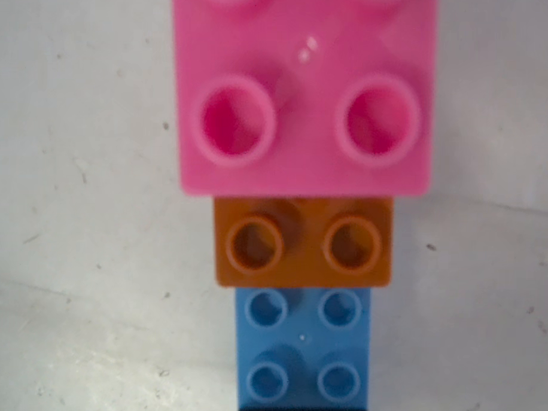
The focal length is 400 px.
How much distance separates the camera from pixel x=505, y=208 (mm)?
104 millimeters.

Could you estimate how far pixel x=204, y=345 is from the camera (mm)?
110 millimeters.

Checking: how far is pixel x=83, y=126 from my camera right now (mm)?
109 millimeters.

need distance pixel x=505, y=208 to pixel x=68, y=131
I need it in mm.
115 millimeters.

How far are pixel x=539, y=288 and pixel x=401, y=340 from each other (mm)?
40 millimeters.

